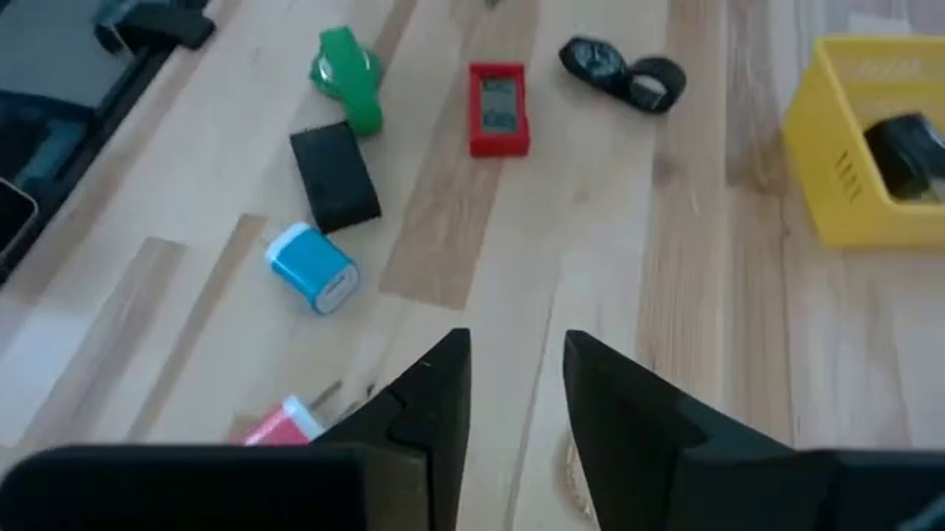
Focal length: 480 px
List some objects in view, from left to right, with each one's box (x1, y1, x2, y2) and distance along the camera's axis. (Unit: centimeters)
1. black tray: [0, 0, 208, 285], 29.0 cm
2. pink eraser: [244, 395, 325, 445], 19.1 cm
3. blue pencil sharpener: [266, 223, 360, 314], 22.4 cm
4. green wristwatch: [310, 27, 382, 136], 26.7 cm
5. red digital timer: [468, 63, 530, 158], 28.1 cm
6. black wristwatch: [558, 37, 687, 115], 29.2 cm
7. yellow plastic basket: [784, 37, 945, 246], 28.0 cm
8. black object in basket: [865, 114, 945, 201], 26.0 cm

